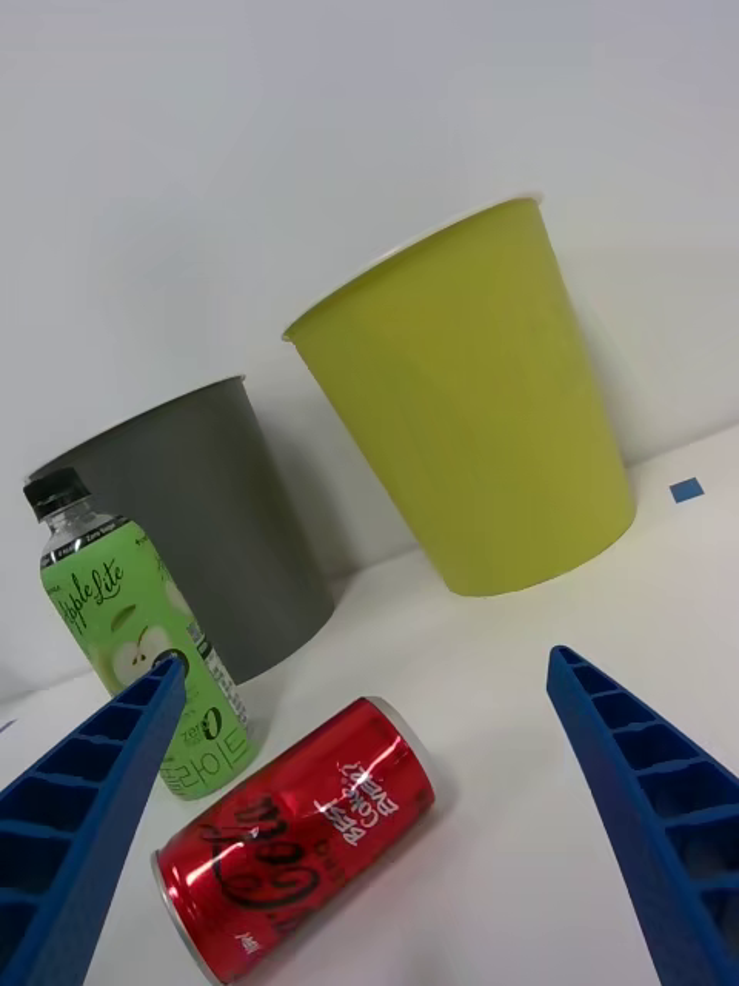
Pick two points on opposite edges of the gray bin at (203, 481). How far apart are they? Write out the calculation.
Real size ≈ 22.4 cm
Opposite edges: (133, 420), (255, 674)
Size in pixels = sqrt((255 - 133)^2 + (674 - 420)^2) = 282 px
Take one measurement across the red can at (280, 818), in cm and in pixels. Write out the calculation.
Real size ≈ 5.2 cm
Opposite edges: (247, 779), (339, 889)
Size in pixels = sqrt((339 - 247)^2 + (889 - 779)^2) = 143 px
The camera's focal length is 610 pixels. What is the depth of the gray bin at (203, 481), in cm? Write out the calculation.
Depth = focal length * real size / size in pixels = 610 * 22.4 / 282 = 48.5 cm
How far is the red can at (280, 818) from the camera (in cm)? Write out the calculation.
Depth = focal length * real size / size in pixels = 610 * 5.2 / 143 = 22.2 cm
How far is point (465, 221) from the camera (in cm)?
34.1
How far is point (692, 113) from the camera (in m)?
0.44
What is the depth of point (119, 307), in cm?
62.6
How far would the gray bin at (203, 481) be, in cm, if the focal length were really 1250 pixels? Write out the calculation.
Depth = focal length * real size / size in pixels = 1250 * 22.4 / 282 = 99.3 cm
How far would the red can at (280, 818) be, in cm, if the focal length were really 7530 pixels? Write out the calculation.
Depth = focal length * real size / size in pixels = 7530 * 5.2 / 143 = 273.8 cm
